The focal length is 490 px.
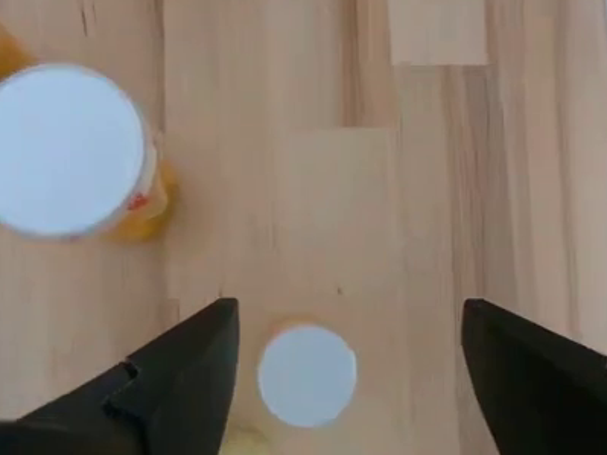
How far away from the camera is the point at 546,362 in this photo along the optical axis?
2.93 inches

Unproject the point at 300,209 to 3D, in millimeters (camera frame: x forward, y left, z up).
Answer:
(196, 1, 7)

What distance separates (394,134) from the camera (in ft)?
0.662

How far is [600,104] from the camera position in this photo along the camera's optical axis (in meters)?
0.208

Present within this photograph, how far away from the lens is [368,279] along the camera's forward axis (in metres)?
0.196

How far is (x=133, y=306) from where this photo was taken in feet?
0.619

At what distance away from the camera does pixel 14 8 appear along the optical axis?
0.197 m

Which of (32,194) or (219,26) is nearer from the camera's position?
(32,194)

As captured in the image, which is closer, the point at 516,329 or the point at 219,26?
the point at 516,329

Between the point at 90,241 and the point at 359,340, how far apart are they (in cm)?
11.1

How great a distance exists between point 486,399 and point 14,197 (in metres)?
0.120

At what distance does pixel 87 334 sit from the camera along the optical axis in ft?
0.613

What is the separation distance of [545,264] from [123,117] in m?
0.169

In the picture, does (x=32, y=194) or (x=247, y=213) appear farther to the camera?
(x=247, y=213)

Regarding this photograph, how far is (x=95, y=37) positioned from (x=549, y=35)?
0.623 feet

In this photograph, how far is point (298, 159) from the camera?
19.8 cm

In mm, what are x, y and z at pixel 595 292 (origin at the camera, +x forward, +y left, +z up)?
(201, -121, -27)

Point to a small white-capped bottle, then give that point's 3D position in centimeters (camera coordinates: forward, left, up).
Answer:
[309,376], at (13.1, -0.2, -4.0)
